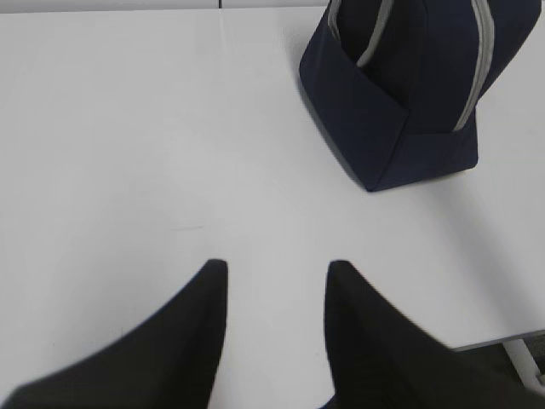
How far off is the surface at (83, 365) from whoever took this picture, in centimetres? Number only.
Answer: 6.5
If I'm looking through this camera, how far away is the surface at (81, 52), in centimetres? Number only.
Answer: 58.6
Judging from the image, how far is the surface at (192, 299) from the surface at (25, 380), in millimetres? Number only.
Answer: 311
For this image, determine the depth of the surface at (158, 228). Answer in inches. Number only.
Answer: 16.4
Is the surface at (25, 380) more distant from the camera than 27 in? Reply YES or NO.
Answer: NO
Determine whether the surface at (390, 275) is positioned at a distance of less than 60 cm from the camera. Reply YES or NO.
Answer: YES
